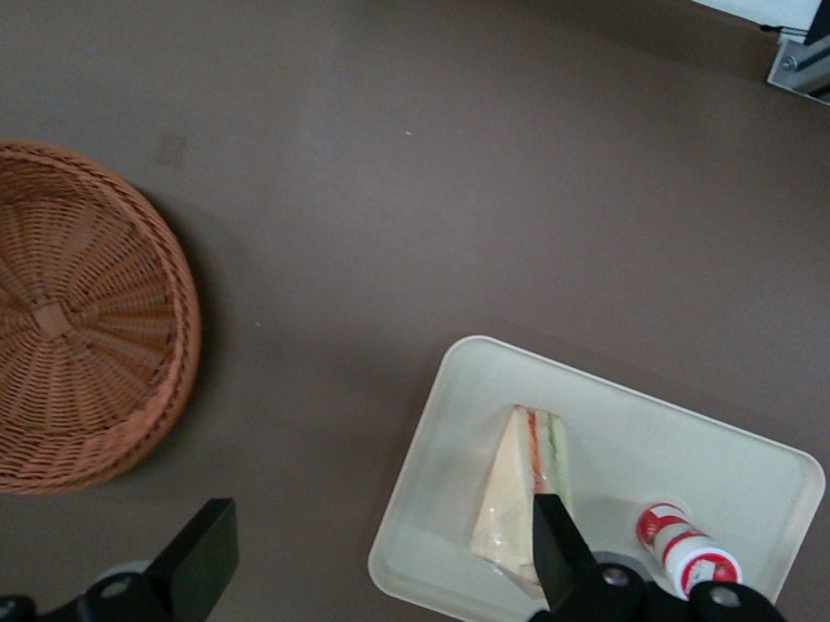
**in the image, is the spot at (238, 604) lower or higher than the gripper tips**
Lower.

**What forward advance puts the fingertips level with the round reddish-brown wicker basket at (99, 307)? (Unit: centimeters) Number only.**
29.6

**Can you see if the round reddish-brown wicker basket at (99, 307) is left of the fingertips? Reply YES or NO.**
YES.

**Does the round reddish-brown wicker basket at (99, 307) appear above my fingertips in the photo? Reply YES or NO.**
YES.

